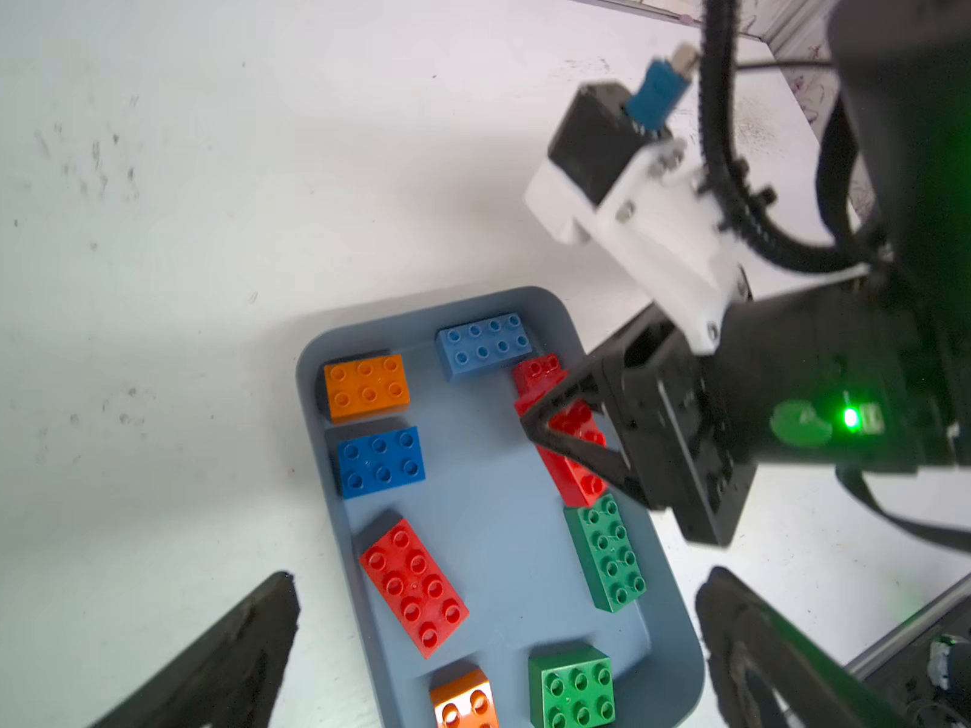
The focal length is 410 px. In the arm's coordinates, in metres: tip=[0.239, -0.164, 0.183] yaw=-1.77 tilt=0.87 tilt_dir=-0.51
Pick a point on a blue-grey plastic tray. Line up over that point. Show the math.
Blue-grey plastic tray: at (494, 492)
Where the gripper would land: (407, 547)
Offset right in the image ≈ 0.060 m
Offset up in the image ≈ 0.031 m
Image right, in the arm's axes = (cos(yaw), sin(yaw)) = (cos(-1.77), sin(-1.77)) = (-0.198, -0.980)
Image up, in the arm's axes = (-sin(yaw), cos(yaw)) = (0.980, -0.198)
Move = offset right × image right + offset up × image up = 0.060 × (-0.198, -0.980) + 0.031 × (0.980, -0.198) = (0.019, -0.065) m
Goal = tip + move = (0.239, -0.164) + (0.019, -0.065) = (0.258, -0.229) m
Distance to move = √(0.019² + (-0.065)²) = 0.068 m
Lined up before moving (within 0.02 m)? 0.068 ≥ 0.02, so no
